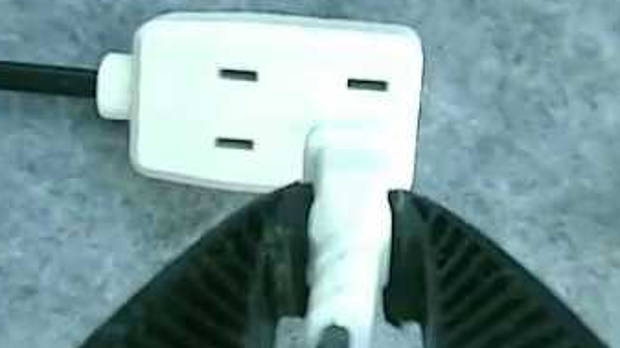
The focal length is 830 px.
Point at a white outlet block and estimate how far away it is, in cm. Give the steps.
Location: (273, 102)
Opposite edges: (96, 103), (420, 103)
Apparent span = 420 - 96 = 324 px
Physical span ≈ 5.7 cm
Depth = focal length × physical span / apparent span = 830 × 5.7 / 324 = 14.6 cm
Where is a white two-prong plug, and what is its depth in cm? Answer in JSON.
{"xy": [350, 247], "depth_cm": 11.6}
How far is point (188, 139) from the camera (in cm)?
14.1
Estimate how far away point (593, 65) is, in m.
0.167
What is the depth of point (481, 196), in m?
0.169
